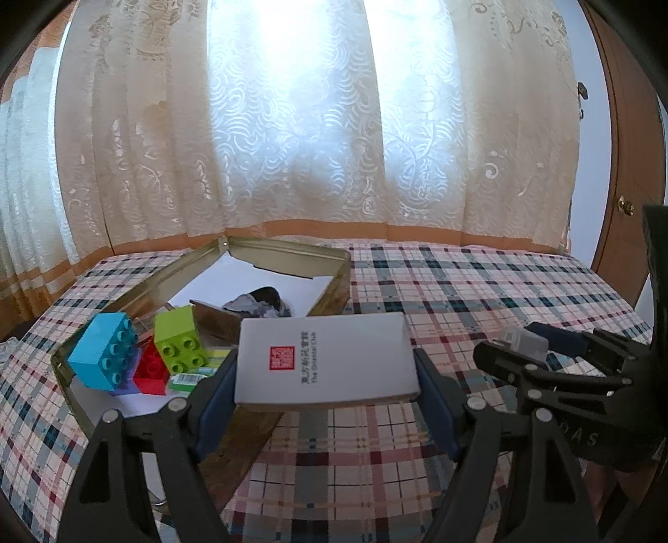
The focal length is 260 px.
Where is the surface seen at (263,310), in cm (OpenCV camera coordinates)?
(-5.5, 2.2, 21.4)

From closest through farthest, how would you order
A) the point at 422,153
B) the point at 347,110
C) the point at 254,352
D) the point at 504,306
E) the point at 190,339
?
the point at 254,352 < the point at 190,339 < the point at 504,306 < the point at 347,110 < the point at 422,153

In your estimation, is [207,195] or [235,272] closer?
[235,272]

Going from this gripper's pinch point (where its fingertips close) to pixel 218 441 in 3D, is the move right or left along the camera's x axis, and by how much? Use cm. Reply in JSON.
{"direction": "left", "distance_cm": 3.9}

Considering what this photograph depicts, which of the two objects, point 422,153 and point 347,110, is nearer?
point 347,110

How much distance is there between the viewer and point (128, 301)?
21.1 cm

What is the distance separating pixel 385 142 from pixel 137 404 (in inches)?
17.76

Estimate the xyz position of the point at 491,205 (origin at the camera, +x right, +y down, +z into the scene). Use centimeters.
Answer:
(30.7, -15.0, 38.9)

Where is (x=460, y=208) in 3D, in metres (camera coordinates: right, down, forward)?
(0.237, -0.137, 0.395)

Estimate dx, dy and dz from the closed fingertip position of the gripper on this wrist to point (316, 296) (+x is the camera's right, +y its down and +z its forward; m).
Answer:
(-0.012, -0.023, 0.156)

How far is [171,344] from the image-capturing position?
142mm

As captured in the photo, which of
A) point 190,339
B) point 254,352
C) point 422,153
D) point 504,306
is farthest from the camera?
point 422,153

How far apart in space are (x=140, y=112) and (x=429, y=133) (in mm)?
498

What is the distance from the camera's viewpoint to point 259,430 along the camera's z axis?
13.5 centimetres

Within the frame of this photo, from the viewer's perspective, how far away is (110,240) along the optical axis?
41.7cm

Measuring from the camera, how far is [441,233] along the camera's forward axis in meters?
0.428

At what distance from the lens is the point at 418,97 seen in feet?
0.968

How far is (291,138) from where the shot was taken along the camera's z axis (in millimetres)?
368

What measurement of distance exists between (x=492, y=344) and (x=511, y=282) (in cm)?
27.5

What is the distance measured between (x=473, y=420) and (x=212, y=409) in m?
0.087

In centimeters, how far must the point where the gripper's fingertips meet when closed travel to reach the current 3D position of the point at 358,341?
2.9

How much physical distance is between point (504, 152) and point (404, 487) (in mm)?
495

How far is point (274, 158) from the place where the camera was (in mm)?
384

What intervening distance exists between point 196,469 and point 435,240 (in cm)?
47.2

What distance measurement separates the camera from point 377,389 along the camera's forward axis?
0.093 metres

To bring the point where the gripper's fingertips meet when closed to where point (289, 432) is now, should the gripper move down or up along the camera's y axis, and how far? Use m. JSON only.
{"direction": "down", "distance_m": 0.066}
